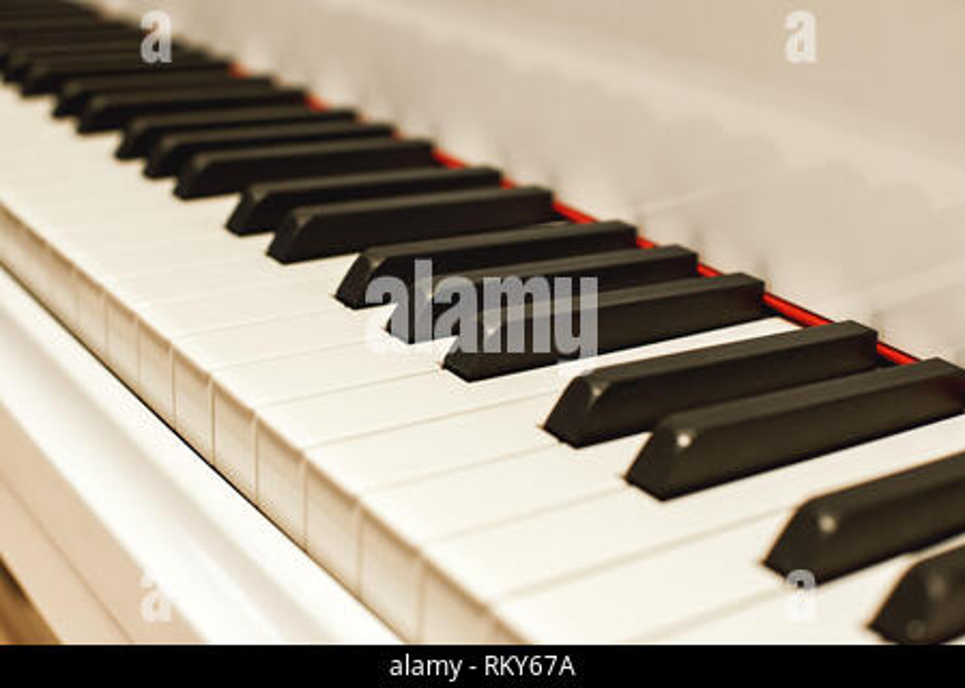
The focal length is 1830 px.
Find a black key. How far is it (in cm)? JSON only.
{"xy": [706, 379], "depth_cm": 40.9}
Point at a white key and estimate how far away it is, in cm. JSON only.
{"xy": [415, 441], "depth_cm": 39.3}
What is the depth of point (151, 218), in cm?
54.0
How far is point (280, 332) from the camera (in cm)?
44.9
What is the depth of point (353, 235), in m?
0.520
